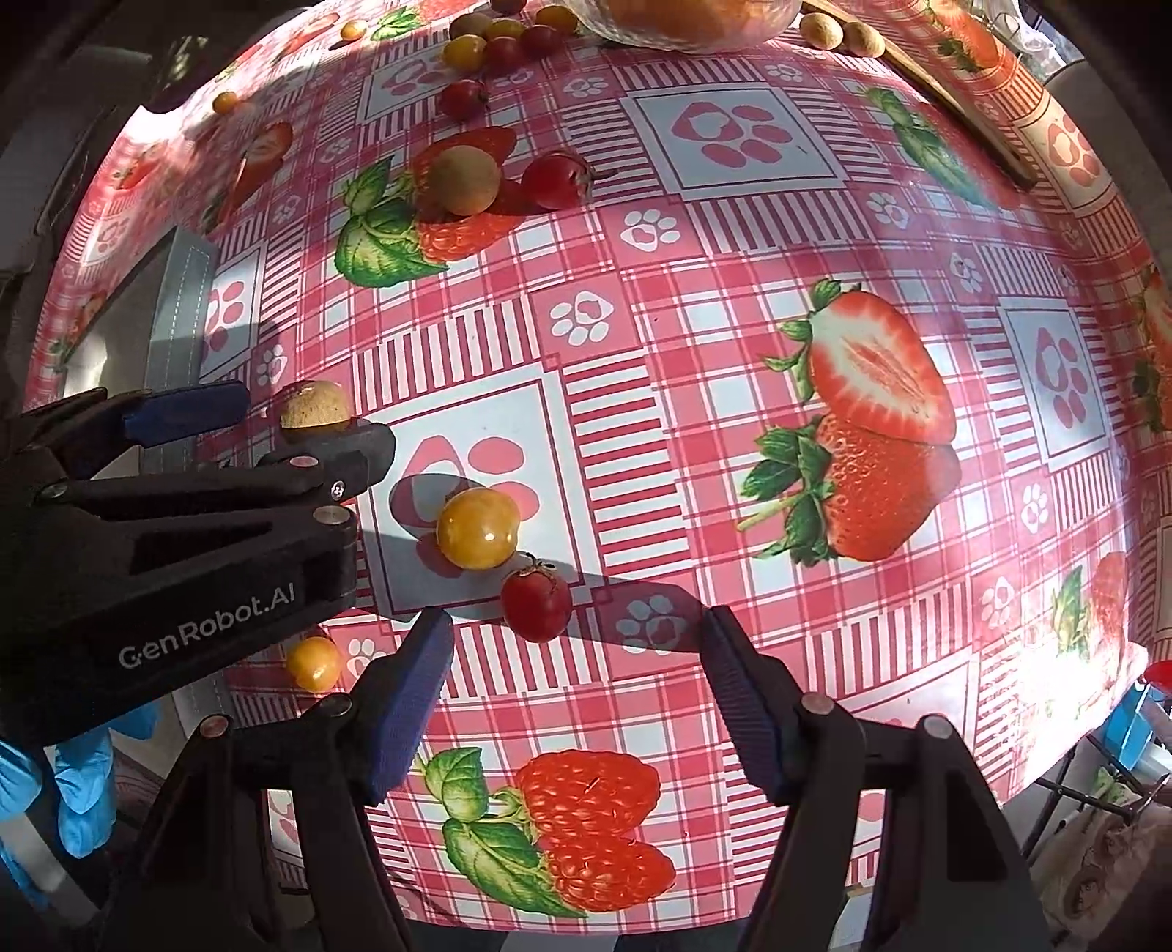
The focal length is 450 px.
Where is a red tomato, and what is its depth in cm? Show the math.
Pixel: (535, 596)
Edge pixels: (517, 571), (556, 635)
Span in pixels = √((556 − 517)² + (635 − 571)²) = 75 px
Real span ≈ 2.0 cm
Depth = focal length × real span ÷ span in pixels = 450 × 2.0 ÷ 75 = 12.0 cm
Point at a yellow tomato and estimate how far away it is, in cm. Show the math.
Pixel: (477, 523)
Edge pixels: (471, 569), (484, 488)
Span in pixels = √((484 − 471)² + (569 − 488)²) = 82 px
Real span ≈ 2.3 cm
Depth = focal length × real span ÷ span in pixels = 450 × 2.3 ÷ 82 = 12.6 cm
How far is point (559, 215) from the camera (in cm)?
13.7
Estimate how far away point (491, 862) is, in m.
0.130
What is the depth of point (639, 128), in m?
0.134
